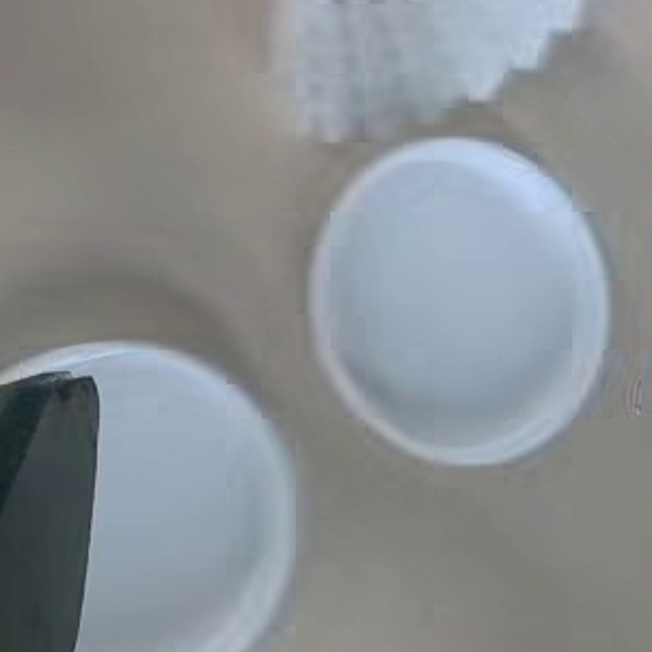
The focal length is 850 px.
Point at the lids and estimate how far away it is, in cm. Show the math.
Location: (463, 301)
Edges: (459, 139), (459, 465)
Size in the image = 465 - 139 = 326 px
Real size ≈ 7.1 cm
Distance from the camera = focal length × real size / size in the image = 850 × 7.1 / 326 = 18.5 cm
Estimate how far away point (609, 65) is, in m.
0.203
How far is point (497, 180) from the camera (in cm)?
18.9
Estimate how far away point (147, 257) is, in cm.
17.0
